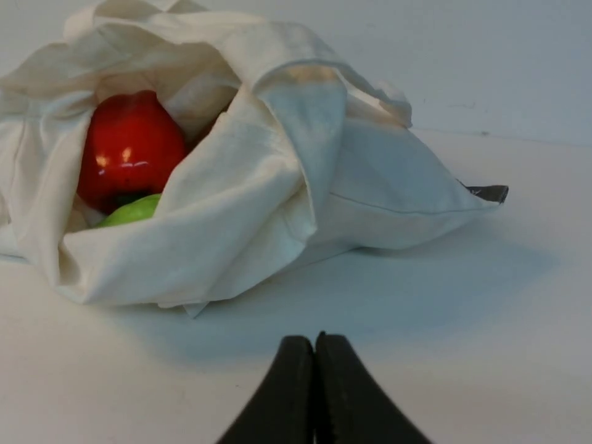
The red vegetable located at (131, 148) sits 0.335 metres from the camera.
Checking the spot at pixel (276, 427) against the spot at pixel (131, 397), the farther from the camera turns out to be the spot at pixel (131, 397).
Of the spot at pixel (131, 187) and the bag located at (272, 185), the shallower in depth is the bag located at (272, 185).
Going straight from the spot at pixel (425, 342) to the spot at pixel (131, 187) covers 0.199 metres.
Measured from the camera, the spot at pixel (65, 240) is 0.292 metres away.
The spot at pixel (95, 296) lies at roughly 0.275 metres from the camera.
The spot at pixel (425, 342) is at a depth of 0.323 metres.
